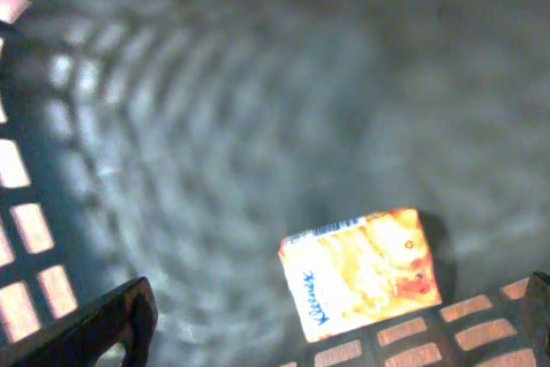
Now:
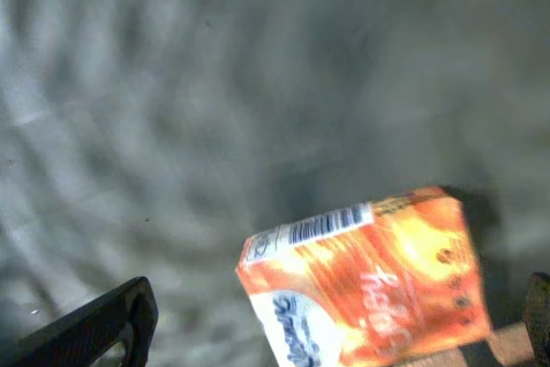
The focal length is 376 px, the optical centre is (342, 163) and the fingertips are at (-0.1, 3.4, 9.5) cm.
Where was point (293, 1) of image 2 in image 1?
[322, 91]
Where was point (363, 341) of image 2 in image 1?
[358, 300]
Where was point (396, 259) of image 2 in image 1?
[379, 246]
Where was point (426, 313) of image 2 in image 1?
[398, 282]
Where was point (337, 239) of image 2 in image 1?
[343, 234]
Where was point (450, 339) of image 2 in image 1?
[414, 302]
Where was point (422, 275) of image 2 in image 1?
[395, 257]
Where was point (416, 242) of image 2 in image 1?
[392, 236]
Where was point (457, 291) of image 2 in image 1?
[417, 268]
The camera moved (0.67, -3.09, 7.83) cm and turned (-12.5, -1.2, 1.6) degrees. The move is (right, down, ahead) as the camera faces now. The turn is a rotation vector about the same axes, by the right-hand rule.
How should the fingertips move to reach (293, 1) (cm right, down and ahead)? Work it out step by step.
In image 1: (322, 91)
Lens distortion: small
Without the rotation = (322, 91) rotated by (12.5, 1.2, -1.6) degrees = (325, 1)
Parallax in x = 325 - 293 = 32 px
Pixels from centre = 325 - 342 = -17 px
Depth = (focal length · move right - pixels from centre · move ahead) / parallax = (376 · 0.67 - (-17) · 7.83) / 32 = (251.92 - (-133.11)) / 32 = 385.03 / 32 = 12.0 cm
Right of the camera = (x - centre x) · depth / focal length = (293 - 342) · 12.0 / 376 = -1.6 cm
Down from the camera = (y - centre y) · depth / focal length = (1 - 163) · 12.0 / 376 = -5.2 cm
From the fingertips = (right, down, depth) - fingertips = (-1.6, -5.2, 12.0) - (-0.1, 3.4, 9.5) = (-1.5, -8.6, 2.5) cm
Between the fingers? no
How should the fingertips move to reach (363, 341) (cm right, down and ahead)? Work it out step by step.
In image 1: (358, 300)
Lens distortion: small
Without the rotation = (358, 300) rotated by (12.5, 1.2, -1.6) degrees = (367, 212)
Parallax in y = 212 - 341 = -129 px
Pixels from centre = 212 - 163 = 49 px
Depth = (focal length · move down - pixels from centre · move ahead) / parallax = (376 · (-3.09) - 49 · 7.83) / (-129) = (-1161.84 - 383.67) / (-129) = -1545.51 / (-129) = 12.0 cm
Right of the camera = (x - centre x) · depth / focal length = (363 - 342) · 12.0 / 376 = 0.7 cm
Down from the camera = (y - centre y) · depth / focal length = (341 - 163) · 12.0 / 376 = 5.7 cm
From the fingertips = (right, down, depth) - fingertips = (0.7, 5.7, 12.0) - (-0.1, 3.4, 9.5) = (0.8, 2.3, 2.5) cm
Between the fingers? no
